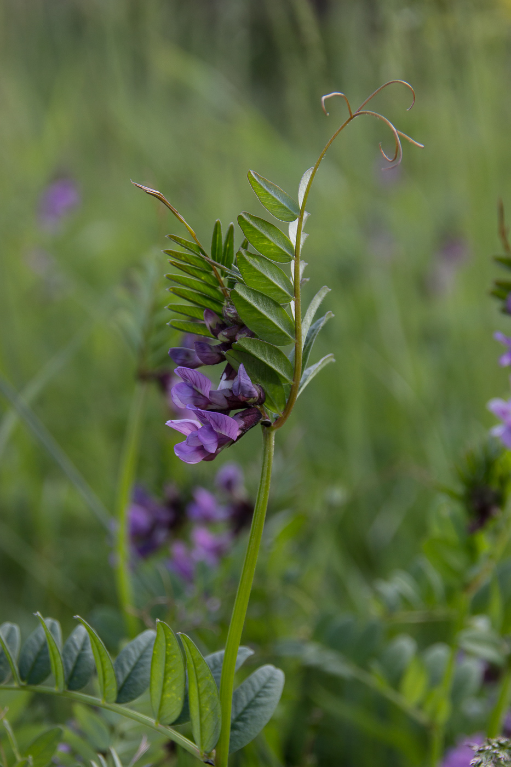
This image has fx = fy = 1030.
**Question:** Checking: how far is the spot at pixel x=107, y=620 from my camera right now in inches?
**Answer:** Around 9.7 inches.

**Question:** How far are the green leaflet located at x=202, y=698 and the flower cluster located at x=210, y=400 from each other in inches?
**Answer:** I'd say 1.7 inches.

**Question:** Given the green stem located at x=124, y=506 and the curled tendril located at x=381, y=117, return the one closer to the camera.
**Answer:** Looks like the curled tendril.

**Question:** For the spot at pixel x=181, y=498 and the green leaflet located at x=202, y=698, which is farther from the camera?
**Answer:** The spot at pixel x=181, y=498, it's more distant.

**Question:** Roughly how far is the curled tendril located at x=381, y=117 from the green stem located at x=124, y=506 in the actual scene in inches?
**Answer:** Roughly 4.3 inches.

